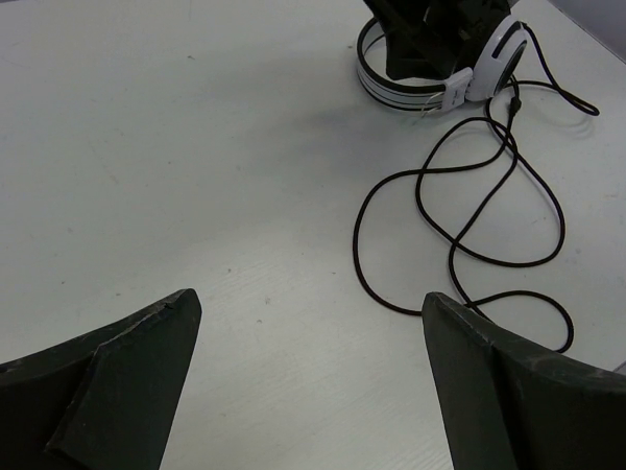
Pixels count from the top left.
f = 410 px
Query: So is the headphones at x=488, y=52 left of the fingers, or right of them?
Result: right
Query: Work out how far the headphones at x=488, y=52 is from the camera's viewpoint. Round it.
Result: approximately 44 cm
